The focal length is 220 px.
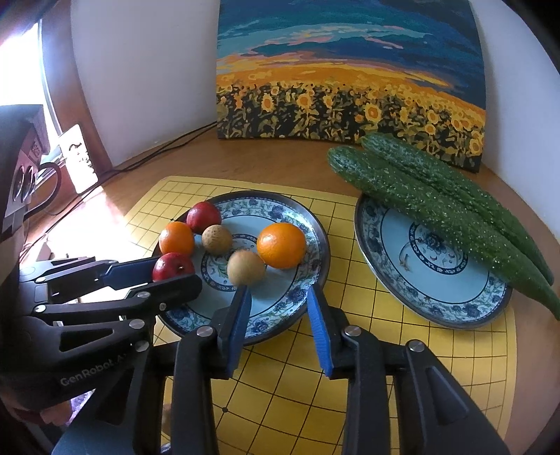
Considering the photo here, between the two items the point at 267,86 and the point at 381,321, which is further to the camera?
the point at 267,86

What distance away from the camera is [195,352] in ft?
0.211

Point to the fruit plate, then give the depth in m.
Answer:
[315,242], 0.167 m

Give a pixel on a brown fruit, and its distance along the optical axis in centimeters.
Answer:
(246,268), 14.0 centimeters

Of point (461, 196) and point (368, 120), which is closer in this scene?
point (461, 196)

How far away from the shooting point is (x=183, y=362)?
5.8 cm

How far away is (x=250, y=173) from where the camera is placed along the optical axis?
0.900 feet

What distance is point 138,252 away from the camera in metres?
0.192

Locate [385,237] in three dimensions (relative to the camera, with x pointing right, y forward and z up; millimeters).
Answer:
(90, 170, -2)

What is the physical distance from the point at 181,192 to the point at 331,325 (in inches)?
9.82

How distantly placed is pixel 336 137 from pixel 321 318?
0.308m

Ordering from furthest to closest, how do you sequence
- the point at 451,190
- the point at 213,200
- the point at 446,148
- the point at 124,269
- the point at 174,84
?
1. the point at 174,84
2. the point at 446,148
3. the point at 213,200
4. the point at 451,190
5. the point at 124,269

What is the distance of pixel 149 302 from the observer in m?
0.092

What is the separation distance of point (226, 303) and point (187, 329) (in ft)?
0.113

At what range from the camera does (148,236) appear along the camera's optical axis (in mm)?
207

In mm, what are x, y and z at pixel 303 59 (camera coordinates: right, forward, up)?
(37, 261, 283)

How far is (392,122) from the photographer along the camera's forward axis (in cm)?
27.1

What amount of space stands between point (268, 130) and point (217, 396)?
14.44 inches

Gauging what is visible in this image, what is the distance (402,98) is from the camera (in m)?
0.246
